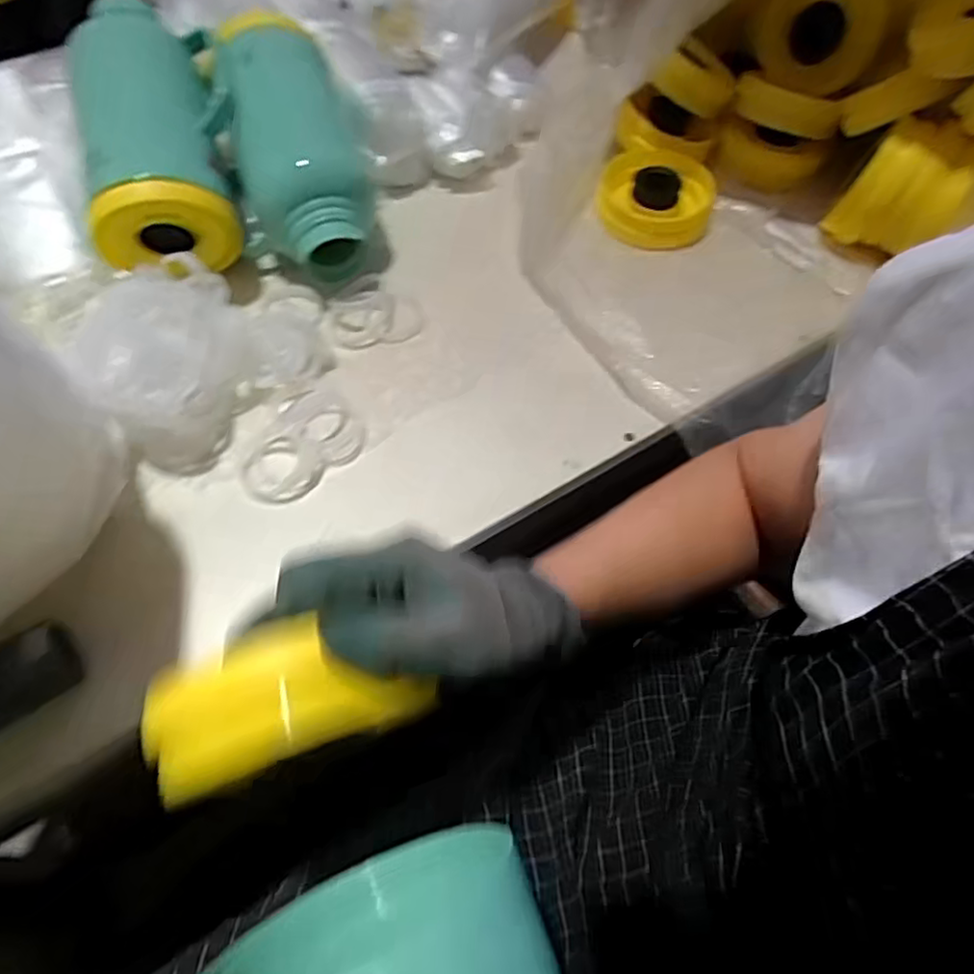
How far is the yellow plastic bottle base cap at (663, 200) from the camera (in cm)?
85.5
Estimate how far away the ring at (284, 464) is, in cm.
59.3
